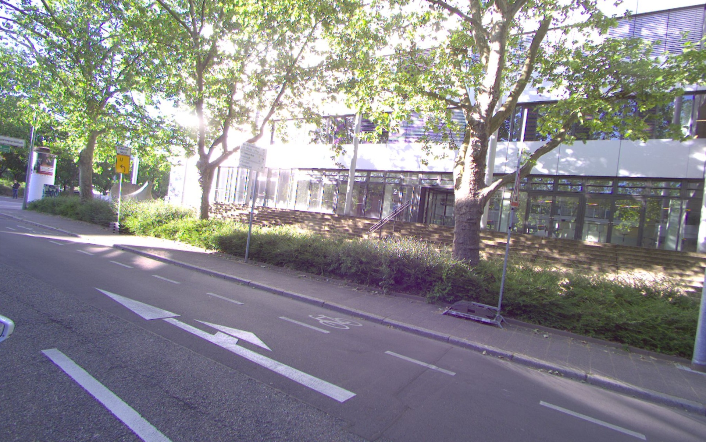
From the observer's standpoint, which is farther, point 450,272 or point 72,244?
point 72,244

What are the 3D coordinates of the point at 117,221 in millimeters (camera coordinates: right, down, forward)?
(-10345, -401, 15822)

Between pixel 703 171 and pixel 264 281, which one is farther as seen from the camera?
pixel 703 171

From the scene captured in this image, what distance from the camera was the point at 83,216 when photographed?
17.8 m

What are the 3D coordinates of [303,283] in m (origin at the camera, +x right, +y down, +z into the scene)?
(-1.30, 1.28, 9.27)

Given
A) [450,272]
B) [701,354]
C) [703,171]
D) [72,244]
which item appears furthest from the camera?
[703,171]

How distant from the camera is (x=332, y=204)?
1233 inches

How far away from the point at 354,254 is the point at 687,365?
265 inches

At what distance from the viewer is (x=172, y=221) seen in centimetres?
1456

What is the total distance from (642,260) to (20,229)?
22.4 m

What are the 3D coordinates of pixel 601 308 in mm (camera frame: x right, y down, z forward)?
(4668, 1410, 6860)

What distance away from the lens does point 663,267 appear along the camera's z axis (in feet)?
39.3

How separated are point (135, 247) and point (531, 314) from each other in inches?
465

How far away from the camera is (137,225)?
575 inches

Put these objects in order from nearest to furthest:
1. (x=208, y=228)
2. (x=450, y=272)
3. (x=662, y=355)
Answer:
(x=662, y=355), (x=450, y=272), (x=208, y=228)

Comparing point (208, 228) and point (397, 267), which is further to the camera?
point (208, 228)

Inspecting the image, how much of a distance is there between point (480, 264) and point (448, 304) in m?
1.40

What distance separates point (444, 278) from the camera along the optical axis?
26.4ft

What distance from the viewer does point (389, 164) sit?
23.5m

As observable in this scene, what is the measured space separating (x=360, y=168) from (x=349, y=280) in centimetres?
1595

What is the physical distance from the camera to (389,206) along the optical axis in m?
24.5

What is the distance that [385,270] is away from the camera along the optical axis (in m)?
8.56

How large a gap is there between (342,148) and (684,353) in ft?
34.0
